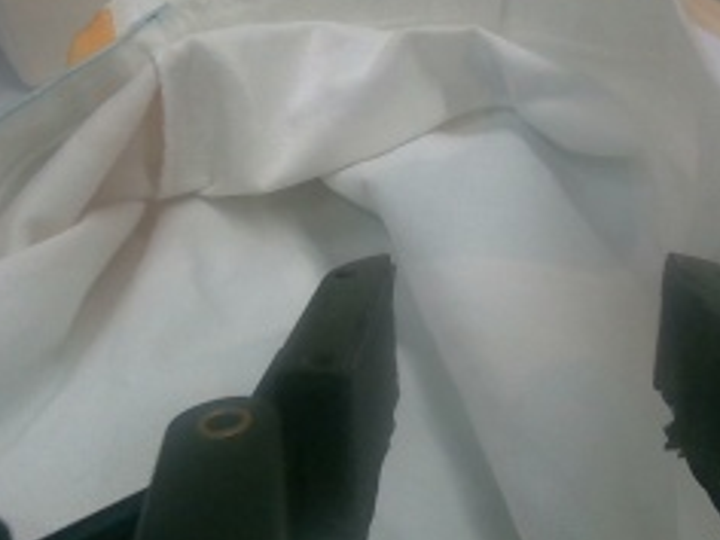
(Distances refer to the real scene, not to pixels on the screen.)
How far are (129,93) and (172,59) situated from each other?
0.018 metres

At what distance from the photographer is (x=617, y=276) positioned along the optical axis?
193 millimetres

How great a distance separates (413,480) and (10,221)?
0.459ft

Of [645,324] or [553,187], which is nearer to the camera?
[645,324]

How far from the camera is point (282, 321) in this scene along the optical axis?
238 millimetres

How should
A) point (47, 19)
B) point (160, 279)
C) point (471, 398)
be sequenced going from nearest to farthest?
point (471, 398) < point (160, 279) < point (47, 19)

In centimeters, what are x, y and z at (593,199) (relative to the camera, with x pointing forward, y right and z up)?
(20.6, 7.6, 2.3)

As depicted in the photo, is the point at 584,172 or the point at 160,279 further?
the point at 160,279

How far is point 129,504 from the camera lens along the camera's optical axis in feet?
0.230

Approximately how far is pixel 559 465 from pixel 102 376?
0.142 metres

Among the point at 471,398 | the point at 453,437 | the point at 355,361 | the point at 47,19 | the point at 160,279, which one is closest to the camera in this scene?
the point at 355,361

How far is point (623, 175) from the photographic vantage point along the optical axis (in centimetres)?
20.1

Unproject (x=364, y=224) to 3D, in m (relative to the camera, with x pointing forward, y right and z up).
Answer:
(0.263, 0.003, 0.018)

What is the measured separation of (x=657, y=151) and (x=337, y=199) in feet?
0.412

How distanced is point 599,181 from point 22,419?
186mm

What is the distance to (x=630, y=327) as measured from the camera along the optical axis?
0.594 feet

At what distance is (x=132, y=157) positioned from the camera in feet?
0.768

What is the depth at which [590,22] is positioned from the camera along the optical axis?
0.208 m

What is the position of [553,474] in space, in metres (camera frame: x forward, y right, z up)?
(0.159, 0.048, -0.051)

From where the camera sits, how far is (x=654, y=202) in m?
0.191

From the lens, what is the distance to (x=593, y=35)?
20.8 centimetres

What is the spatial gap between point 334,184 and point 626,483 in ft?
0.485
